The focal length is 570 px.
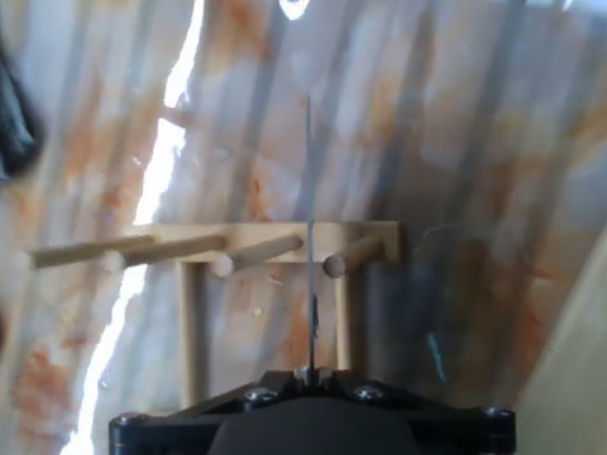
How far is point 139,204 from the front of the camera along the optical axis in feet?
1.127

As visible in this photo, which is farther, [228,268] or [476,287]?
[476,287]

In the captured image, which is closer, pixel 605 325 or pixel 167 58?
pixel 605 325

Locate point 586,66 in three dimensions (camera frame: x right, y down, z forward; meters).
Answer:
(0.136, -0.077, 0.271)

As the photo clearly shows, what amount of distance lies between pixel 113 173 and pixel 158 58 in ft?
0.240

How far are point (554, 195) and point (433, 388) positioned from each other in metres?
0.118

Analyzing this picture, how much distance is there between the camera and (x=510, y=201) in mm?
285

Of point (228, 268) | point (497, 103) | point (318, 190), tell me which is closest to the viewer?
point (228, 268)

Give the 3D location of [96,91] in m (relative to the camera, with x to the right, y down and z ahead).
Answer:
(-0.123, -0.081, 0.346)

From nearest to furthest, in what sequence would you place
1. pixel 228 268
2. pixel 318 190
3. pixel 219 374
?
1. pixel 228 268
2. pixel 318 190
3. pixel 219 374

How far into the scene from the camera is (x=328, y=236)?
29.7cm

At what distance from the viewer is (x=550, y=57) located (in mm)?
275

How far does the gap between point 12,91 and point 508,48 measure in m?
0.287

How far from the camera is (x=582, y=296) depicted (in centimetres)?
26.3

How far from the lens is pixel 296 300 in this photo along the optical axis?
320 millimetres

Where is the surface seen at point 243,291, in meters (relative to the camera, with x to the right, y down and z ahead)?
(-0.034, 0.037, 0.329)

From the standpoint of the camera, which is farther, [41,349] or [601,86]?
[41,349]

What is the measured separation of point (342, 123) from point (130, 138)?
0.128 metres

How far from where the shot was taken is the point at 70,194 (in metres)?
0.356

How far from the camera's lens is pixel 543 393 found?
27.0 centimetres

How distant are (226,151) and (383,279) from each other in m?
0.114

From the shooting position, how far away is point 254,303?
328mm

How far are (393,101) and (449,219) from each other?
0.068 meters
